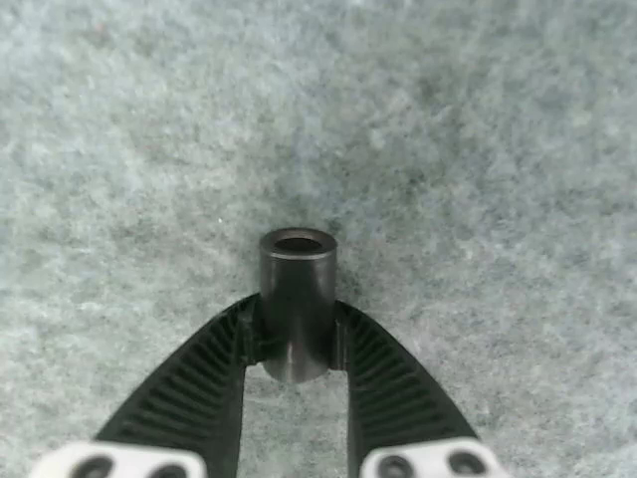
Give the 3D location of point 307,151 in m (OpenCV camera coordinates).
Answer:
(-0.005, -0.021, 0.107)

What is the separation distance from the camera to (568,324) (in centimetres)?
12.6

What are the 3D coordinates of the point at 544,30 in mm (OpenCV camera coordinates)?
(46, -45, 97)

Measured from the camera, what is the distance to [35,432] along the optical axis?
0.464 feet

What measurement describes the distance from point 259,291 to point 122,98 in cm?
5.7

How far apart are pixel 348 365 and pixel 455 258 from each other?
4.1cm

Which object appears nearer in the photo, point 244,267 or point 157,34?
point 157,34

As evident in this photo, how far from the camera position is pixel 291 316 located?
0.345 ft

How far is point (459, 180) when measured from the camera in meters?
0.109

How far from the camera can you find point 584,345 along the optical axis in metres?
0.128

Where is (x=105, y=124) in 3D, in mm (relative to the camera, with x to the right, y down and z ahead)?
(-53, -27, 106)

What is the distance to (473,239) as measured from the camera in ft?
0.379

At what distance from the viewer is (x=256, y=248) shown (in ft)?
0.384

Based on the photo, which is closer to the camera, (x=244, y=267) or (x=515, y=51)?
(x=515, y=51)

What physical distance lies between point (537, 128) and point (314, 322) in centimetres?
6.9

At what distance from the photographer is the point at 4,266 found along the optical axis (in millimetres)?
120

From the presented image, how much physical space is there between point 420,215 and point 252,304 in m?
0.049

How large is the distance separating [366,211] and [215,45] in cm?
5.2

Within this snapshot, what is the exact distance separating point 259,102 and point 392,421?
7.4cm

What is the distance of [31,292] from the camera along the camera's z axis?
12.3 centimetres
